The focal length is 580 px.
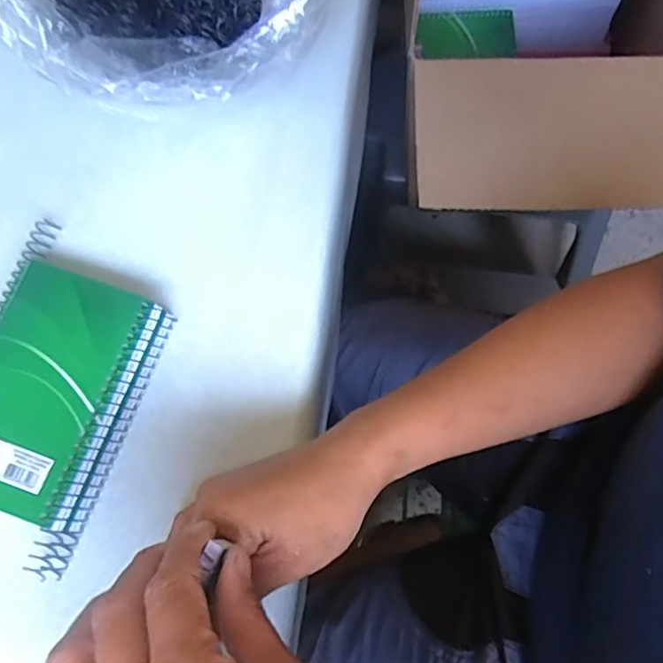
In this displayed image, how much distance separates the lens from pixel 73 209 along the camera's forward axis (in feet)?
1.259

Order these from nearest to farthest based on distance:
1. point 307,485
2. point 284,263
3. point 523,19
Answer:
point 307,485, point 284,263, point 523,19

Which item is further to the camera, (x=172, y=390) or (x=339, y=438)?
(x=172, y=390)

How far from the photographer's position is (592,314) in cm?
29.6

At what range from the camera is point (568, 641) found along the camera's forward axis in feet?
0.970

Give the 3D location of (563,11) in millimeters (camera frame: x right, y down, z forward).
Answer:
(288, -388, 711)

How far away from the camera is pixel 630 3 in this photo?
2.296 feet

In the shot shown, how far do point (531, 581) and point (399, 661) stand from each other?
11.7cm

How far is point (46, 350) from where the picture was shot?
0.340m

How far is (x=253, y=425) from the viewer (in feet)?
1.096

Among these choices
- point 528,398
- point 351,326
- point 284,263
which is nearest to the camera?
point 528,398

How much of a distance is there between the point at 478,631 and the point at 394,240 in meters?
0.661

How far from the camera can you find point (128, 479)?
330 millimetres

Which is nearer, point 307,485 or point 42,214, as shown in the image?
point 307,485

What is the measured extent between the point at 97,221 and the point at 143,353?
0.099 meters

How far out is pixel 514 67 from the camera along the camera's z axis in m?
0.524

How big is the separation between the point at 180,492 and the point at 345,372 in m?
0.226

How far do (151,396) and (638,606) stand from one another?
27.4 cm

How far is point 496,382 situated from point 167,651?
0.190 metres

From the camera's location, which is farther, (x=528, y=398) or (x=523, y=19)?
(x=523, y=19)

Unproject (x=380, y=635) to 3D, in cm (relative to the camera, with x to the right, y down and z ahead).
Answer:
(4.0, 23.7, 43.3)

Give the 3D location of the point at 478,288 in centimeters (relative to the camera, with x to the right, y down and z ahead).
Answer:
(26.0, -7.1, 99.4)

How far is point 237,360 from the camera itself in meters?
0.347
